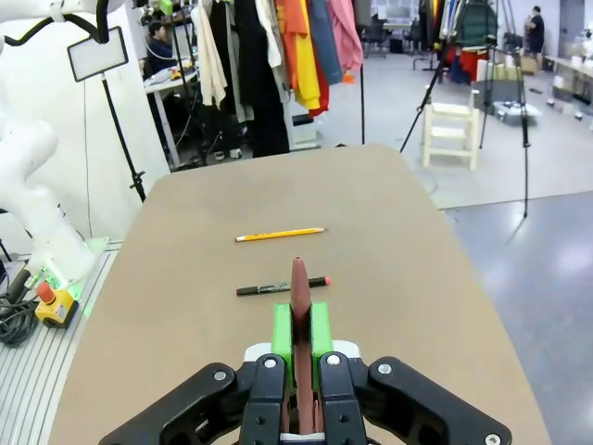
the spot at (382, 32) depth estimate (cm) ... 564.0
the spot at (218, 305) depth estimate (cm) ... 45.7
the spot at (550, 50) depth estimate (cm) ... 410.0
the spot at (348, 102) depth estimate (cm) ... 384.7
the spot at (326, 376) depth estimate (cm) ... 10.1
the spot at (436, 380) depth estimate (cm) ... 32.6
